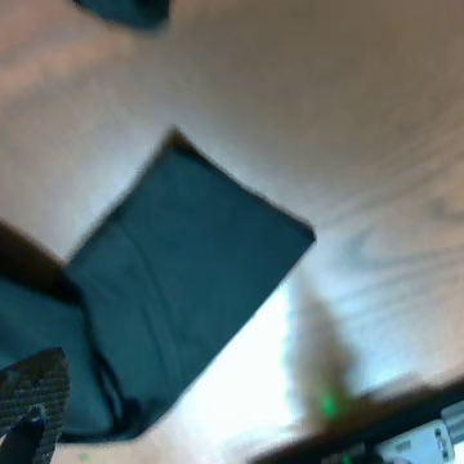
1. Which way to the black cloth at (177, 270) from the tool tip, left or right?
Left
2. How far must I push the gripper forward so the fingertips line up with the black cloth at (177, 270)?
Approx. 19.9 centimeters
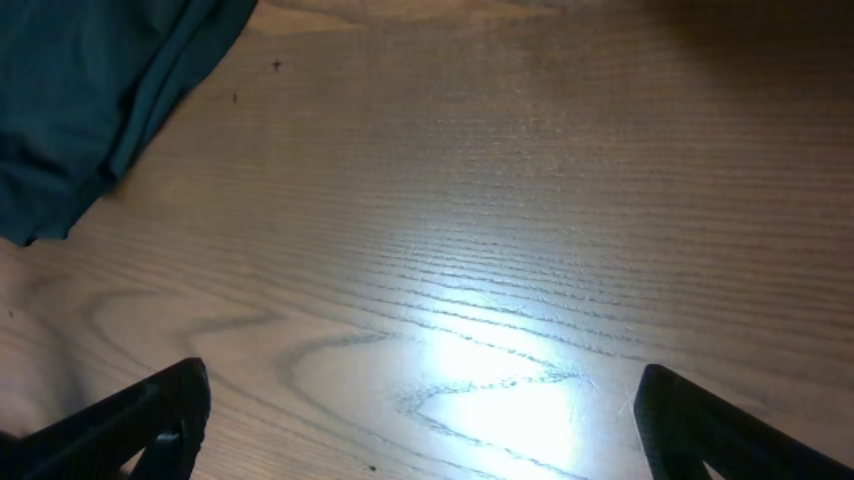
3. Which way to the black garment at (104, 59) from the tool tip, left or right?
Left
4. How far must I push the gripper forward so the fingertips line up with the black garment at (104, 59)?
Approx. 24.2 centimeters
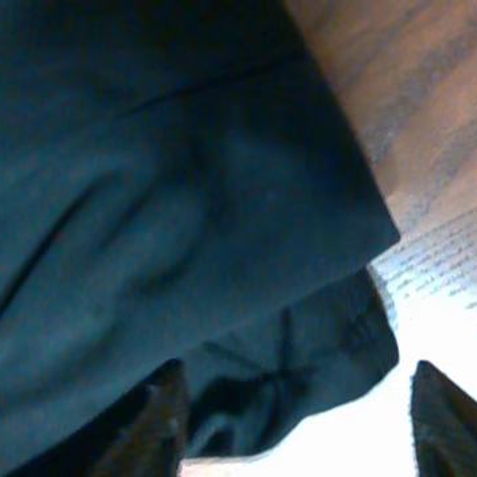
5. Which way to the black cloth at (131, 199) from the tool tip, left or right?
Left
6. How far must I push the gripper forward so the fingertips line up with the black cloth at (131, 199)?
Approx. 5.5 centimeters
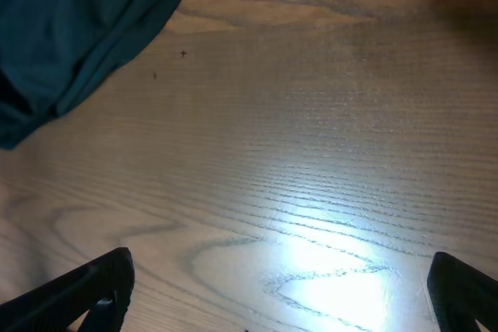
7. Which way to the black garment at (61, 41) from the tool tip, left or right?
Left
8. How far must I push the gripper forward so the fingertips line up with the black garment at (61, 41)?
Approx. 24.9 centimeters
